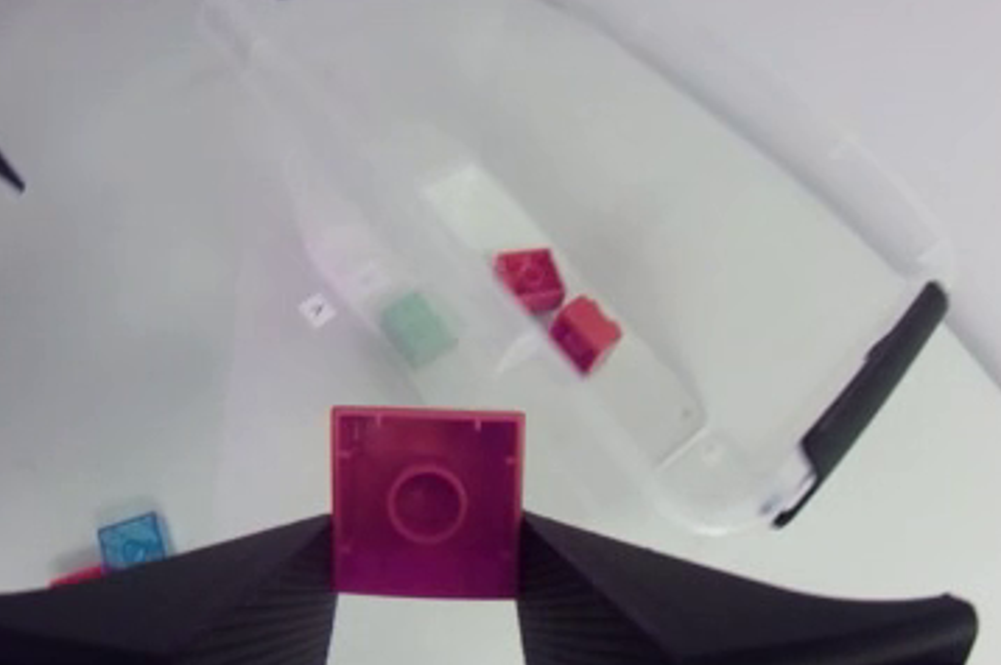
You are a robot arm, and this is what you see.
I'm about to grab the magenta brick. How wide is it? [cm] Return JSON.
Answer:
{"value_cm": 3.0}
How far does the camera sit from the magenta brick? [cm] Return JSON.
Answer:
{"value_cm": 10.1}
